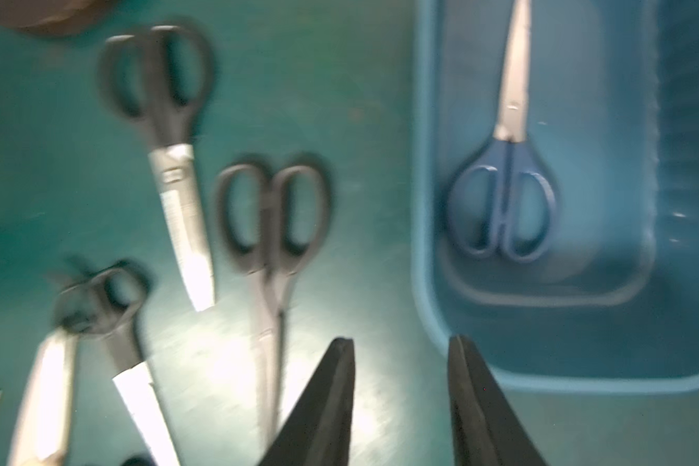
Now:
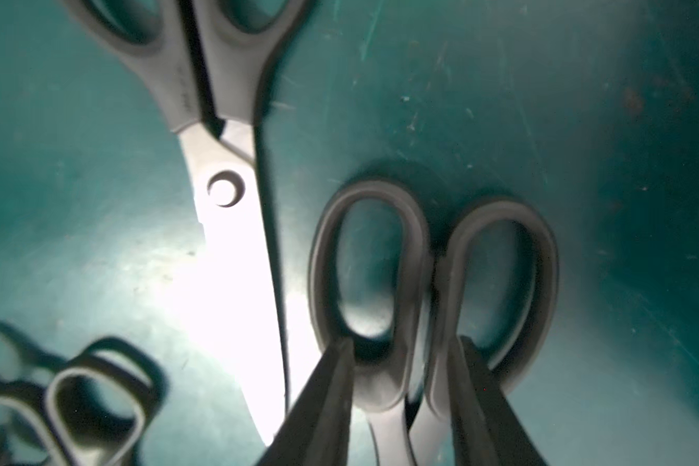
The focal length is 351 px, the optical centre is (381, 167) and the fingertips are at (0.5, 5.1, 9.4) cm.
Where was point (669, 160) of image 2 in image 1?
[379, 137]
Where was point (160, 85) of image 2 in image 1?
[146, 132]
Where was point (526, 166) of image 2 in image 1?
[312, 148]
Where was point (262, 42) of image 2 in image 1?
[188, 109]
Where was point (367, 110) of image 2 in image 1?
[239, 133]
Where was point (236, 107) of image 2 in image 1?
[179, 137]
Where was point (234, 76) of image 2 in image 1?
[177, 124]
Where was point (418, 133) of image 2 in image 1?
[262, 140]
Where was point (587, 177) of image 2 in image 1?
[341, 150]
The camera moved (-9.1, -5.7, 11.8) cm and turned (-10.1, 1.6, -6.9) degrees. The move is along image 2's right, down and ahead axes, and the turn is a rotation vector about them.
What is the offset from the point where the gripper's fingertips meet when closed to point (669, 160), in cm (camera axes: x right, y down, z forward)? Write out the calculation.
Match in image 1: (379, 137)
Lens distortion: small
Without the rotation = (379, 137) rotated by (10.1, -1.6, 6.9) degrees = (377, 73)
Disparity in x = 377 − 669 = -292 px
Pixels from centre = 377 − 381 = -4 px
Depth = (focal length × move right − pixels from centre × move ahead) ÷ disparity = (351 × (-9.1) − (-4) × 11.8) ÷ (-292) = (-3194.1 − (-47.2)) ÷ (-292) = -3146.9 ÷ (-292) = 10.8 cm
Right of the camera = (x − centre x) × depth ÷ focal length = (669 − 381) × 10.8 ÷ 351 = 8.9 cm
Down from the camera = (y − centre y) × depth ÷ focal length = (160 − 167) × 10.8 ÷ 351 = -0.2 cm
From the fingertips = (right, down, depth) − fingertips = (8.9, -0.2, 10.8) − (0.5, 5.1, 9.4) = (8.4, -5.3, 1.4) cm
Between the fingers? no
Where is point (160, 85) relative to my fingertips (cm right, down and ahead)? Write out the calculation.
Match in image 1: (146, 132)
Lens distortion: small
Without the rotation = (146, 132) rotated by (10.1, -1.6, 6.9) degrees = (131, 36)
Disparity in y = 36 − 85 = -49 px
Pixels from centre = 36 − 167 = -131 px
Depth = (focal length × move down − pixels from centre × move ahead) ÷ disparity = (351 × (-5.7) − (-131) × 11.8) ÷ (-49) = (-2000.7 − (-1545.8)) ÷ (-49) = -454.9 ÷ (-49) = 9.3 cm
Right of the camera = (x − centre x) × depth ÷ focal length = (160 − 381) × 9.3 ÷ 351 = -5.9 cm
Down from the camera = (y − centre y) × depth ÷ focal length = (85 − 167) × 9.3 ÷ 351 = -2.2 cm
From the fingertips = (right, down, depth) − fingertips = (-5.9, -2.2, 9.3) − (0.5, 5.1, 9.4) = (-6.4, -7.3, -0.1) cm
Between the fingers? no
